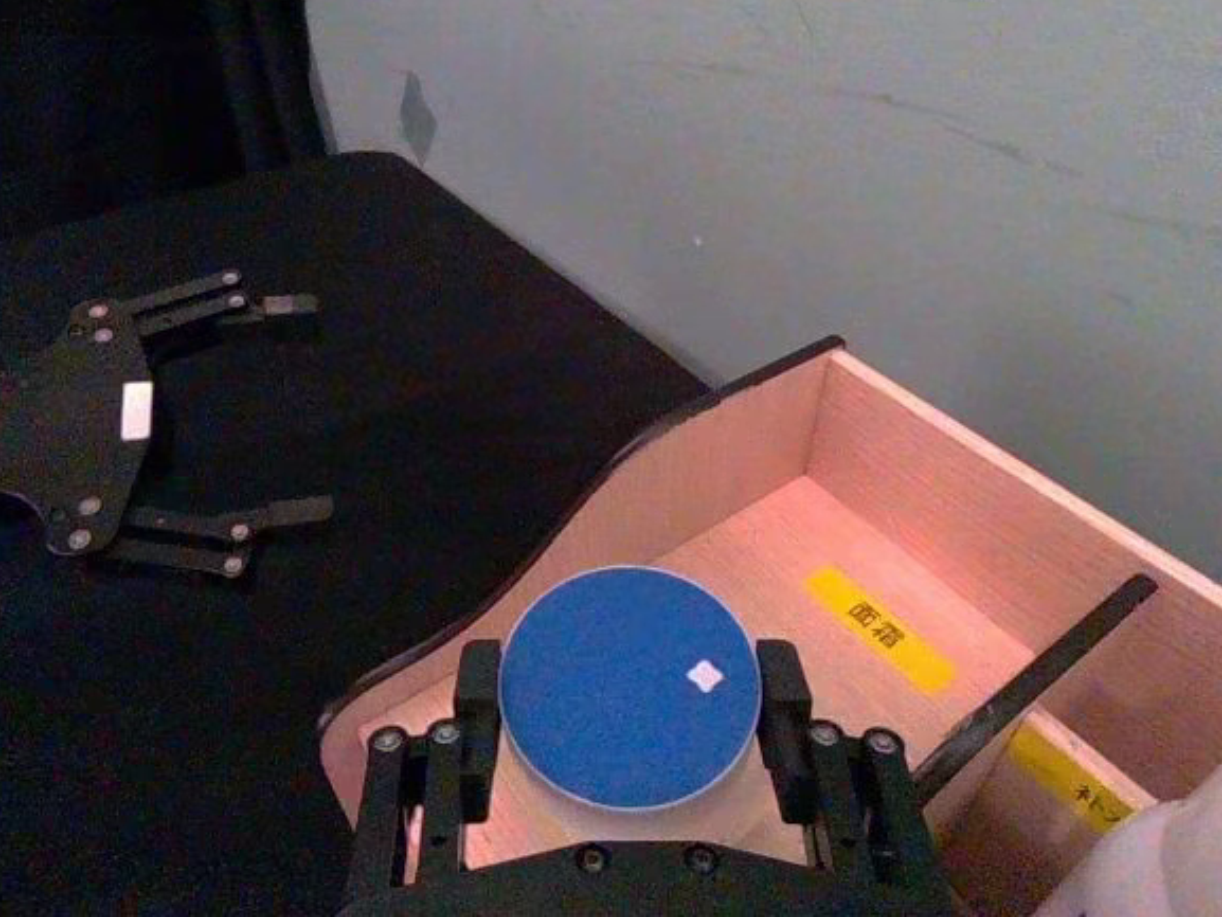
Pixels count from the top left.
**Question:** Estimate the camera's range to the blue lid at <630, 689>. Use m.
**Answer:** approximately 0.151 m

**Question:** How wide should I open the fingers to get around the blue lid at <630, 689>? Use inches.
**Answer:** approximately 1.8 in

